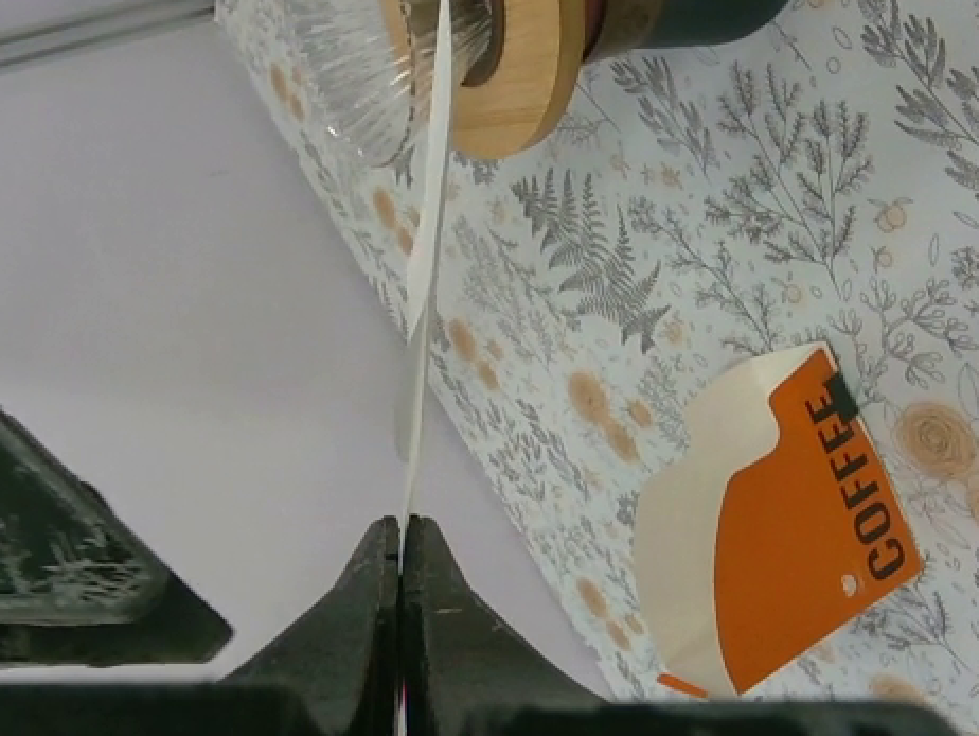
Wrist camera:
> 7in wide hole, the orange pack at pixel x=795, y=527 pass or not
yes
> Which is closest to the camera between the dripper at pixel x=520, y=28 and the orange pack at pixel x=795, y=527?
the dripper
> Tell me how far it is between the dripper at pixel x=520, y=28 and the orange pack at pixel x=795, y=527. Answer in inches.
about 10.1in
